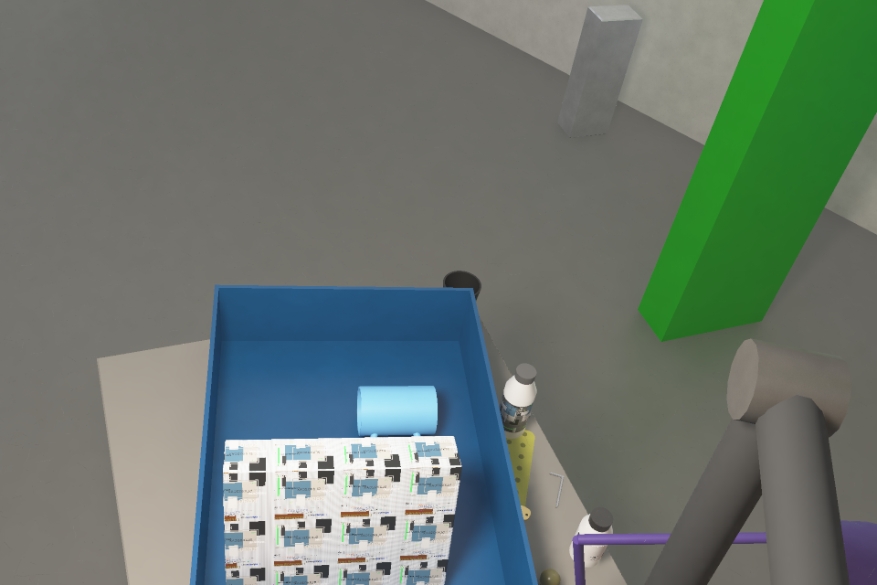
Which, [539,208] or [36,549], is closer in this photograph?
[36,549]

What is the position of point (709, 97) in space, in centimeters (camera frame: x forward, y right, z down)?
(338.8, 104.7, -75.4)

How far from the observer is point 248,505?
1.012 metres

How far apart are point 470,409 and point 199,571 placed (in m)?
0.494

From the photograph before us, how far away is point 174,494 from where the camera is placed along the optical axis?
1.195 meters

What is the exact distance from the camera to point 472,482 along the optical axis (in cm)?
127.1

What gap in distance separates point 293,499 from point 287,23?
3116mm

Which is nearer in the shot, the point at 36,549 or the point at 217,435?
the point at 217,435

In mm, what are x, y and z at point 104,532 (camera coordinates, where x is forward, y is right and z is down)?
(1957, -745, 535)

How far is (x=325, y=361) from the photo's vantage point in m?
1.400

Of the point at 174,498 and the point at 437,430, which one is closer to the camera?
the point at 174,498

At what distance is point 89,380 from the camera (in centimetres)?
225.4

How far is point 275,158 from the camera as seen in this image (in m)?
3.050

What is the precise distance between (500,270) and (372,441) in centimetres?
176.5

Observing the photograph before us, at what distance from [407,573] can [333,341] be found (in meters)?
0.446

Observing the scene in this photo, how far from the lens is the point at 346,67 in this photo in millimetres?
3563

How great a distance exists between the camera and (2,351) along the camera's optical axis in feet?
7.493

